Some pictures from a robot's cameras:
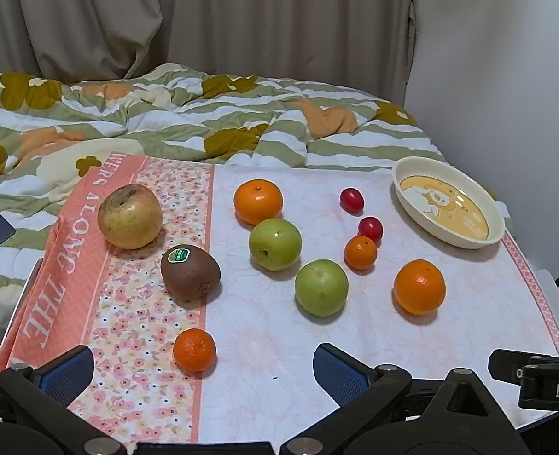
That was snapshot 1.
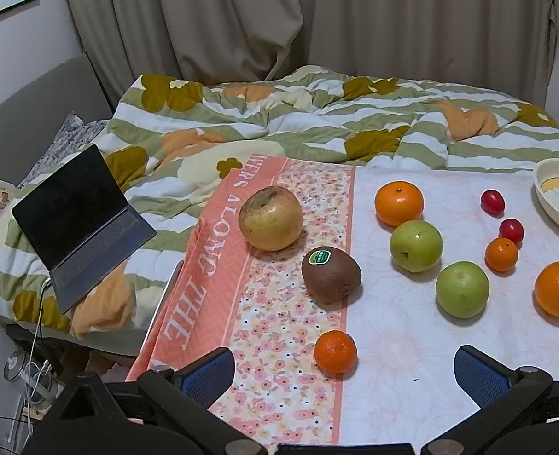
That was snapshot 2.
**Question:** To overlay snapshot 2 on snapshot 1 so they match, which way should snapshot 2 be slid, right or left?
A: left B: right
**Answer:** A: left

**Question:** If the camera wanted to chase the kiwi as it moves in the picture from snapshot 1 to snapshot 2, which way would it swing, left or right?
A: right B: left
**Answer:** A: right

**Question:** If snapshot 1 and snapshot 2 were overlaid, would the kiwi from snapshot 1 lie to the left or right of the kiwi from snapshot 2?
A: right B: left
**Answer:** B: left

